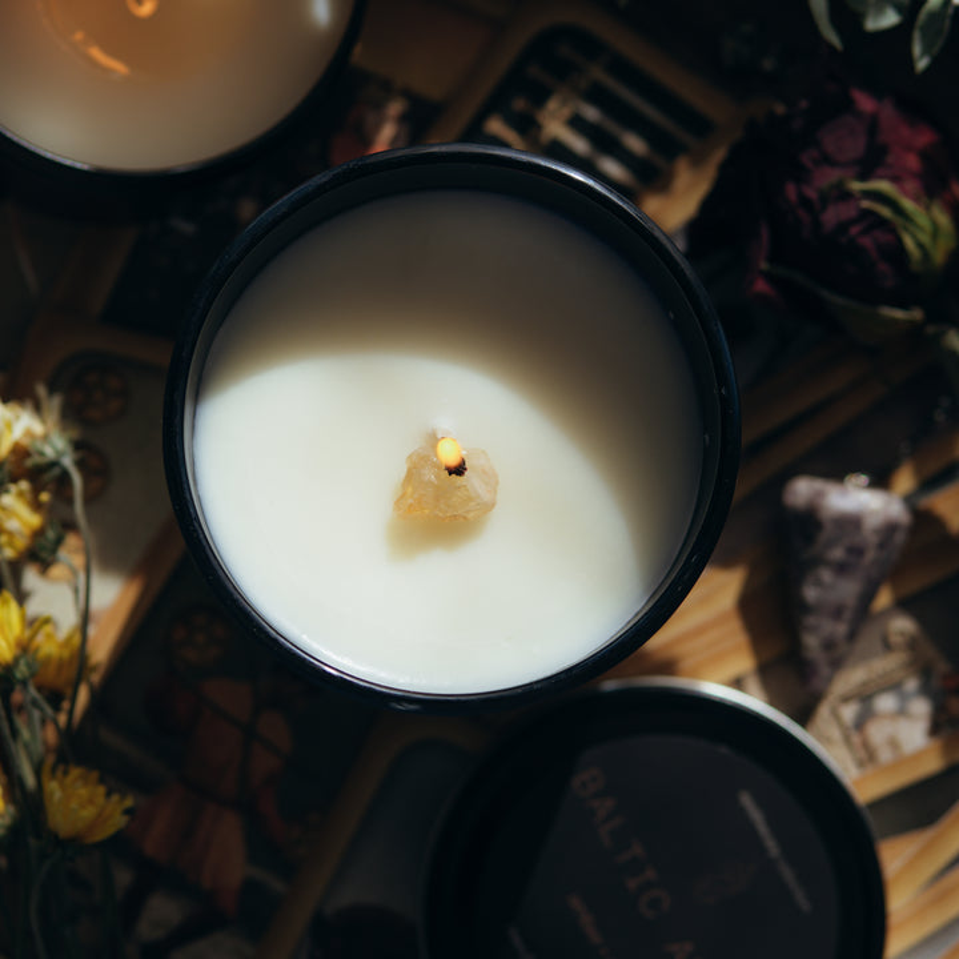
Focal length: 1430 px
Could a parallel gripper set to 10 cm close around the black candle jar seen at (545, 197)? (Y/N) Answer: Y
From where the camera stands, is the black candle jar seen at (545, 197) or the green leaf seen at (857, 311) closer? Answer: Looks like the black candle jar.
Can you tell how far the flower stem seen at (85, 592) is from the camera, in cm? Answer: The depth is 22.9 cm.
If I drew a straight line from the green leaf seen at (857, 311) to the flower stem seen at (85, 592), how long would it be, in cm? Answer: It's about 13.4 cm.
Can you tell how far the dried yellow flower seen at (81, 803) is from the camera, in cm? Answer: Estimated at 22.1 cm.
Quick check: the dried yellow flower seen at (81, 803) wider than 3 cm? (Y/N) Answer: N
